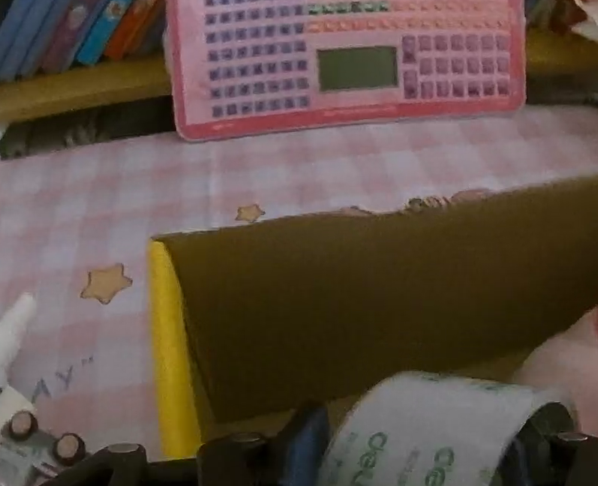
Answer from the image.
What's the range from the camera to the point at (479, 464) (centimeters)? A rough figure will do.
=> 10 cm, roughly.
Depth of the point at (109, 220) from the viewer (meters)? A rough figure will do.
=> Around 0.40 m.
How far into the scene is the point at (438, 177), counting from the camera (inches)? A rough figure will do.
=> Estimated at 16 in.
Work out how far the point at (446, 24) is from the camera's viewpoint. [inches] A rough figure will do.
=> About 18 in from the camera.
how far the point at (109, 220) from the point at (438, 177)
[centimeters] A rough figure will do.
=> Looks like 25 cm.
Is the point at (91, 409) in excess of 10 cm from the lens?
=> yes
